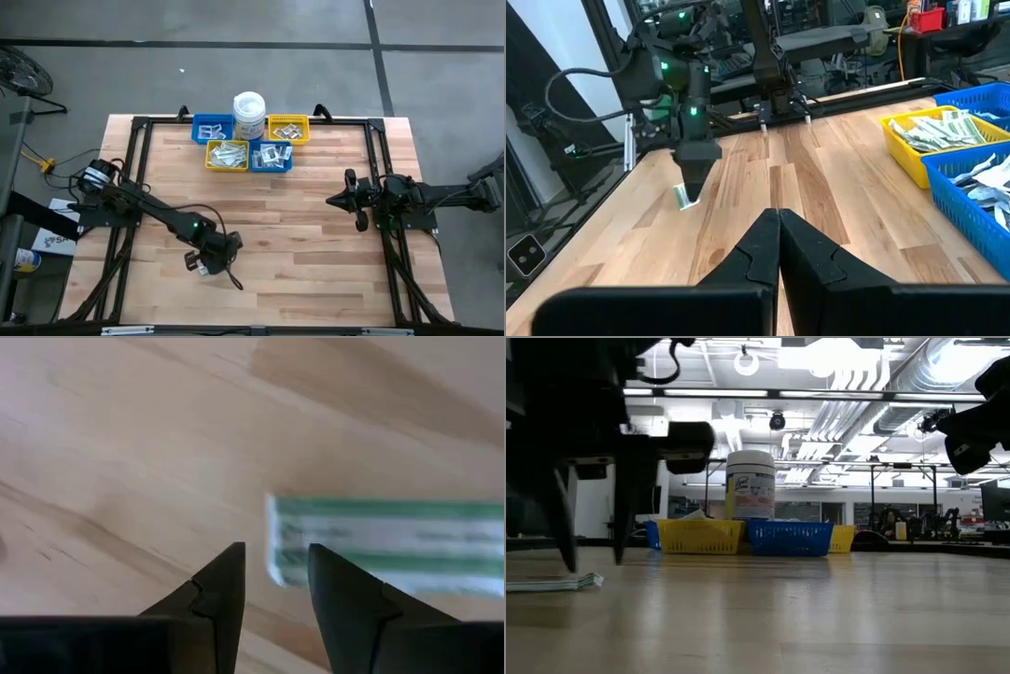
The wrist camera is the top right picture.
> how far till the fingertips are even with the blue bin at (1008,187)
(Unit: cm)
Approximately 15.2 cm
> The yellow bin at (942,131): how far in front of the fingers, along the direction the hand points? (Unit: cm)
Approximately 30.6 cm
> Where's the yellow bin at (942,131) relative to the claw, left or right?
Right
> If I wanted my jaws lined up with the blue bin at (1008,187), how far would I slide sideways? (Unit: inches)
8.7 in to the right
